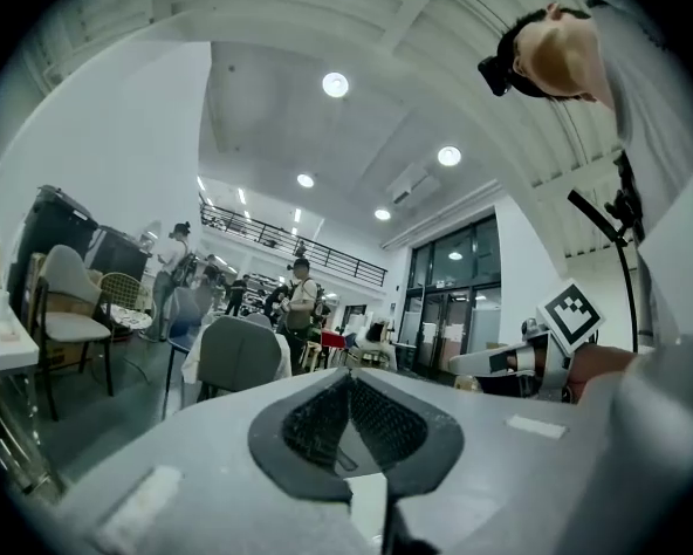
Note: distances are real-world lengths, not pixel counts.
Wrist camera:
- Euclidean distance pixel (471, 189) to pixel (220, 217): 328.2 inches.
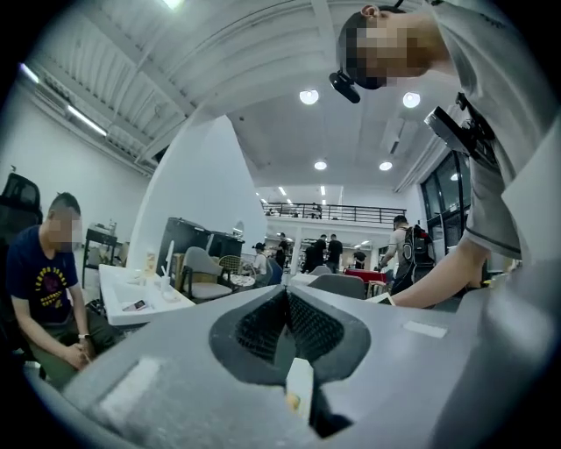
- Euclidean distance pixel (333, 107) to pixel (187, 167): 192.9 inches.
